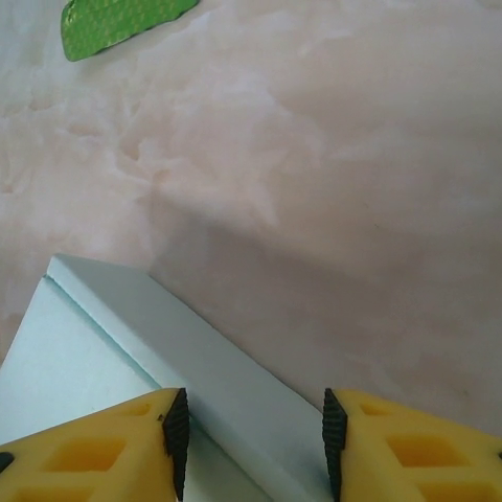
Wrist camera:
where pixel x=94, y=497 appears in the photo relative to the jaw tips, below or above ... Below.
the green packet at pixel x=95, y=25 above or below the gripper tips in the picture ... Above.
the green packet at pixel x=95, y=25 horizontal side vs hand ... Left.
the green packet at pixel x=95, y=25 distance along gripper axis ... 5.3 inches.
